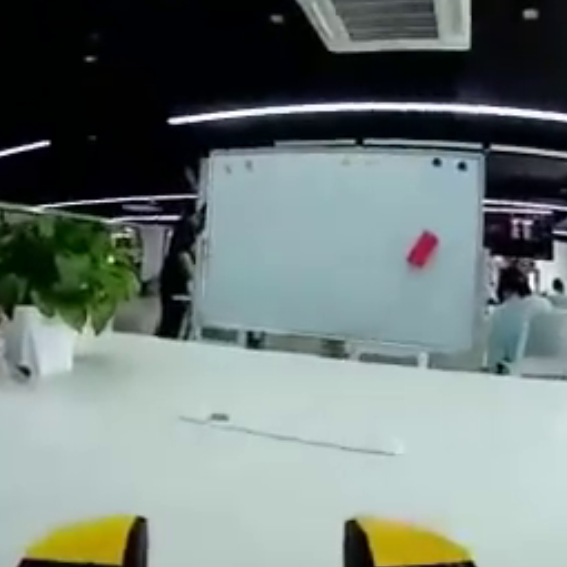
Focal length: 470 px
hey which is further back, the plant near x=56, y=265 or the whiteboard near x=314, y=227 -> whiteboard
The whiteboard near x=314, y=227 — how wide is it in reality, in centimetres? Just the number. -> 58.9
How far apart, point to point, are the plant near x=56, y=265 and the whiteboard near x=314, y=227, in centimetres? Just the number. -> 89.9
